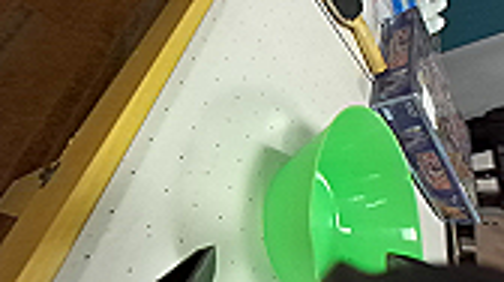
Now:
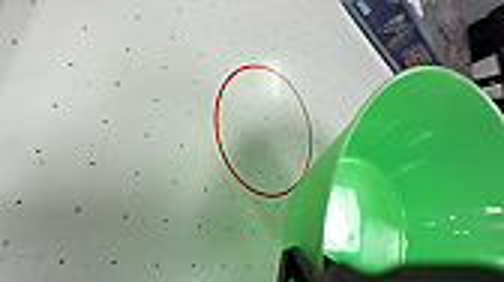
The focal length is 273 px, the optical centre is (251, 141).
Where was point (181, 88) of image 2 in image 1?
[249, 182]
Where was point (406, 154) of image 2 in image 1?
hidden
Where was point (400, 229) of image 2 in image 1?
out of view
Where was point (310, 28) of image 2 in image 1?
hidden
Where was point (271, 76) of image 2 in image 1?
hidden
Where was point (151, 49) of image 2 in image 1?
[234, 149]
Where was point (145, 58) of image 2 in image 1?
[229, 156]
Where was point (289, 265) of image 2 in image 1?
on the gripper
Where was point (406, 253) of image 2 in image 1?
out of view
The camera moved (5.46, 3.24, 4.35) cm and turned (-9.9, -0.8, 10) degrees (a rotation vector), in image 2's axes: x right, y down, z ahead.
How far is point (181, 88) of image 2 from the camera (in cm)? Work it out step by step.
Match in image 1: (249, 182)
Lens distortion: small
Without the rotation = (249, 182) rotated by (9.9, 0.8, -10) degrees = (256, 134)
Parallax in x = 256 - 181 = 75 px
Pixels from centre = 256 - 251 = 5 px
Depth = (focal length * move right - pixels from centre * move ahead) / parallax = (273 * 5.46 - 5 * 4.35) / 75 = (1490.58 - 21.75) / 75 = 1468.83 / 75 = 19.6 cm
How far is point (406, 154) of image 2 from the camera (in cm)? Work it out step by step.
Match in image 1: hidden, so can't triangulate
Estimated depth ~ 19.4 cm
